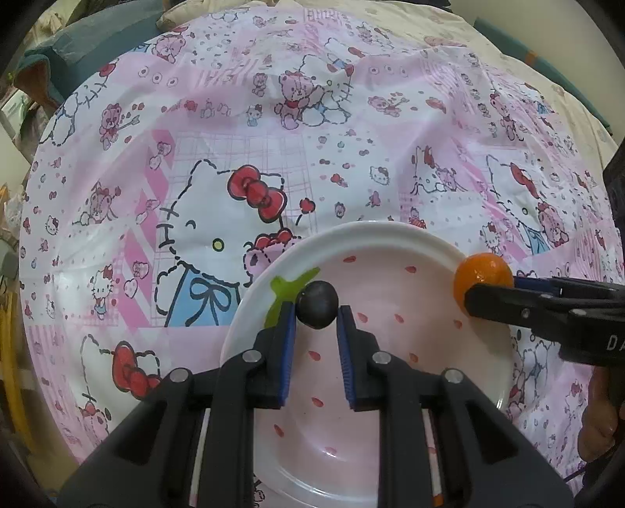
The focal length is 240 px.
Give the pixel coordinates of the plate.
391,238
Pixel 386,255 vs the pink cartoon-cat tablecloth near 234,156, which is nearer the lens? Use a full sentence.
When pixel 386,255 and the pink cartoon-cat tablecloth near 234,156 are compared by distance to the camera, the closer is pixel 386,255.
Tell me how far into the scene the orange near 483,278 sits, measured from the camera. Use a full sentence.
In this image, the depth of the orange near 483,278 is roughly 0.113 meters.
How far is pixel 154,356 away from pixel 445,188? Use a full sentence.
The real-world distance between pixel 154,356 and pixel 445,188 is approximately 0.272 meters.
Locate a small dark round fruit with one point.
317,304
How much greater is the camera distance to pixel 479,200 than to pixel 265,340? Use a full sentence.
With pixel 265,340 set to zero depth, pixel 479,200 sits at 0.111 meters.
